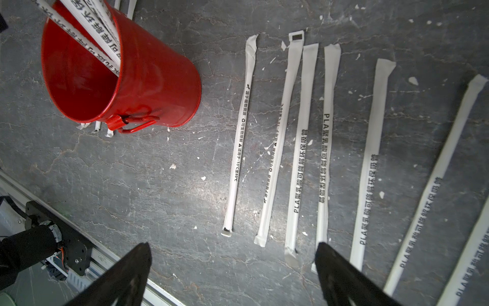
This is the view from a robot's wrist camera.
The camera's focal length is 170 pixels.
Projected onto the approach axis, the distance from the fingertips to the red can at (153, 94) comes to 10 cm.
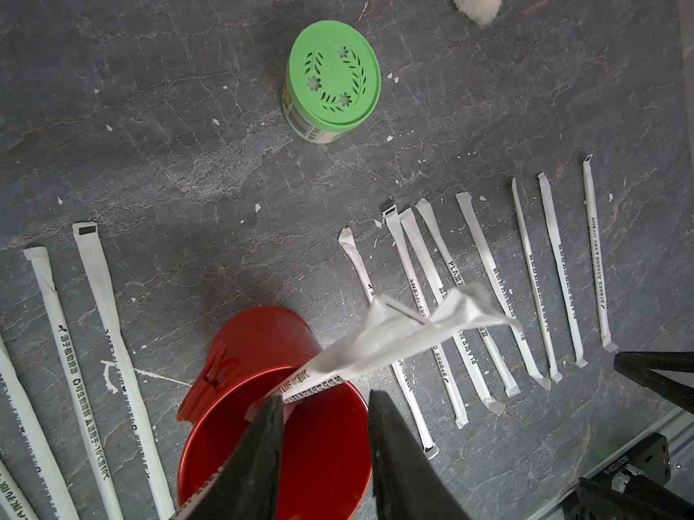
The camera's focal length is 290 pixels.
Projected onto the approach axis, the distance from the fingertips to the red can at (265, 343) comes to 7 cm.
